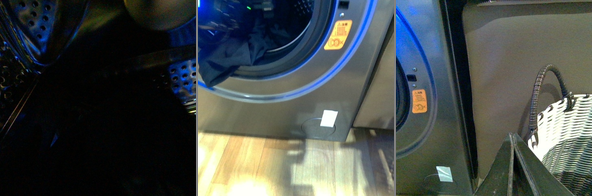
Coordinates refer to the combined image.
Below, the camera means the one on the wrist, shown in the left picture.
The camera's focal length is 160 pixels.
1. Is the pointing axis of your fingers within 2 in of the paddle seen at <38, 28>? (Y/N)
N
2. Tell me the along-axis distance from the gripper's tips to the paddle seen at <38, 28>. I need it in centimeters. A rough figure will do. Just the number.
23
